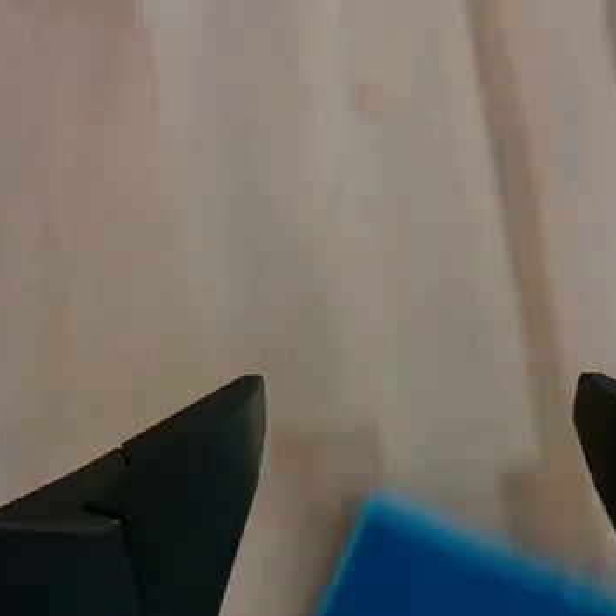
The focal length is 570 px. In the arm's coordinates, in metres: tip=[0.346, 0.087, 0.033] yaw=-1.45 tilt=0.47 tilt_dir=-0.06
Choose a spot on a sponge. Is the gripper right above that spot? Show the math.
Sponge: pixel (479, 566)
Going straight down, the gripper lands at: (402, 390)
Gap right in the image ≈ 0.022 m
Gap up in the image ≈ -0.049 m
Image right, in the arm's axes = (cos(yaw), sin(yaw)) = (cos(-1.45), sin(-1.45)) = (0.121, -0.993)
Image up, in the arm's axes = (-sin(yaw), cos(yaw)) = (0.993, 0.121)
Move = gap right · image right + gap up · image up = 0.022 · (0.121, -0.993) + (-0.049) · (0.993, 0.121) = (-0.046, -0.028) m
Target = tip + move = (0.346, 0.087) + (-0.046, -0.028) = (0.300, 0.059) m
Length of the move = √((-0.046)² + (-0.028)²) = 0.054 m
Lined up (within 0.02 m)? 0.054 ≥ 0.02, so no
